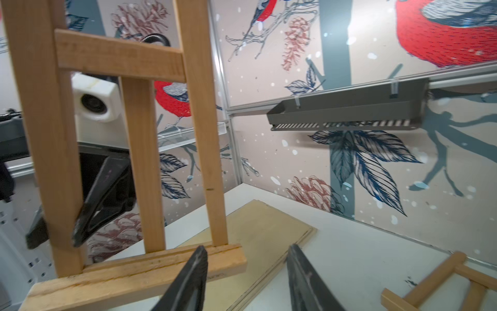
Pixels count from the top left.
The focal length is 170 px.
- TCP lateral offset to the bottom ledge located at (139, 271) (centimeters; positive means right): -9.7
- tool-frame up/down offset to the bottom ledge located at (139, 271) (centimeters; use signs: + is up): -7.0
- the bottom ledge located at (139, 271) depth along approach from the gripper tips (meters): 0.032
